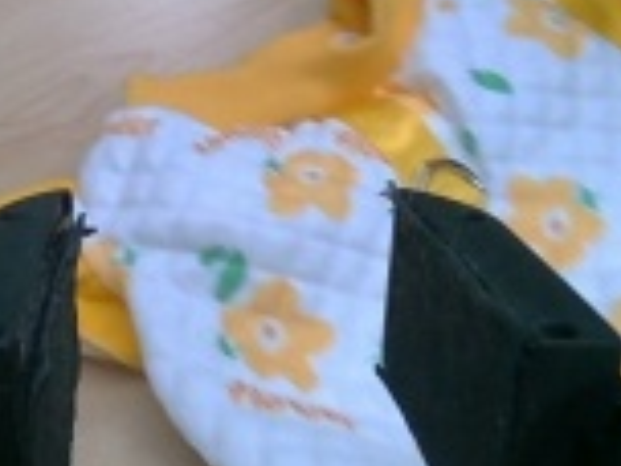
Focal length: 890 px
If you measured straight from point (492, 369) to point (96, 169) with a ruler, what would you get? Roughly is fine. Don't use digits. one hundred eighty-nine millimetres
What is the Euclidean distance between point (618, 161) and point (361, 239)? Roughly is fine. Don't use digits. eighty-seven millimetres
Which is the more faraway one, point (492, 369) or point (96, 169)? point (96, 169)
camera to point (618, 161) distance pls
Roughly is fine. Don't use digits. two hundred seventy-five millimetres
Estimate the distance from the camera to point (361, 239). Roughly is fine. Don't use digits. two hundred thirty-five millimetres
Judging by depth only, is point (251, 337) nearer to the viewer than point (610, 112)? yes
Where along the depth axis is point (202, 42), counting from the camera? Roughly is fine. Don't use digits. three hundred fifteen millimetres
